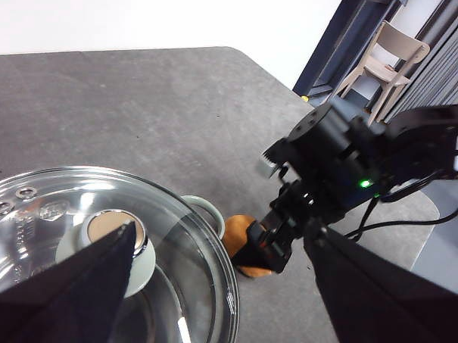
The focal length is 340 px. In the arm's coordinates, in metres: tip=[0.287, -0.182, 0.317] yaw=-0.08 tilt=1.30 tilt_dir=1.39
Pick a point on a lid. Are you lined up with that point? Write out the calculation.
Lid: at (29, 212)
Spot straight below the gripper: below the picture
Error right in the picture ≈ -0.121 m
Error up in the picture ≈ 0.131 m
Picture right, in the arm's axes = (cos(yaw), sin(yaw)) = (cos(-0.08), sin(-0.08)) = (0.997, -0.080)
Picture up, in the arm's axes = (-sin(yaw), cos(yaw)) = (0.080, 0.997)
Move = error right × picture right + error up × picture up = -0.121 × (0.997, -0.080) + 0.131 × (0.080, 0.997) = (-0.110, 0.140) m
New position = tip + move = (0.287, -0.182) + (-0.110, 0.140) = (0.177, -0.042) m
Distance to move = √((-0.110)² + 0.140²) = 0.178 m
Lined up (within 0.02 m)? 0.178 ≥ 0.02, so no
